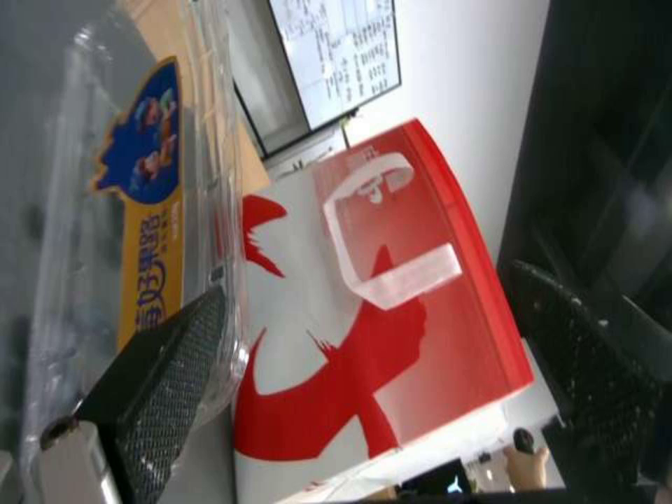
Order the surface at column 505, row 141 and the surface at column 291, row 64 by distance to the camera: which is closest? surface at column 291, row 64
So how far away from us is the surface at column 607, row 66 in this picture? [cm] 332
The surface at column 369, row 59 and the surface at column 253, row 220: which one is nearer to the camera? surface at column 253, row 220
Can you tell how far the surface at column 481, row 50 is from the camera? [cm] 304
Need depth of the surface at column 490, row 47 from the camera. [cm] 303
